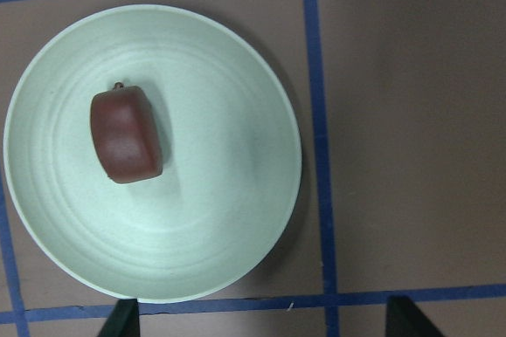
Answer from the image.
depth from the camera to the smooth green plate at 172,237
The depth is 297 millimeters.
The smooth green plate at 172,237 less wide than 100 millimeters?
no
